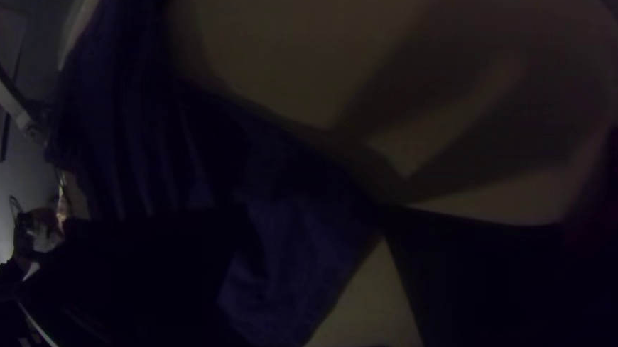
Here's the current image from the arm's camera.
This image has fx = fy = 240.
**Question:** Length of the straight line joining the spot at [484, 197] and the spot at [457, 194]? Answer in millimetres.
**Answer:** Around 17 mm.

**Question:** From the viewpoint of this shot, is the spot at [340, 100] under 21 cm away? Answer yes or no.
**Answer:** yes

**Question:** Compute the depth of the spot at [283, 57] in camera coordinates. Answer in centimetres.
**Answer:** Estimated at 13.2 cm.

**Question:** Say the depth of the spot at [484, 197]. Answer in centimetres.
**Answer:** It's 10.2 cm away.

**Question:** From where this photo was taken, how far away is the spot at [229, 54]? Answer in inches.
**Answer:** Around 5.7 in.

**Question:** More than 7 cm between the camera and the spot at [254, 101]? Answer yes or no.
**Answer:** yes

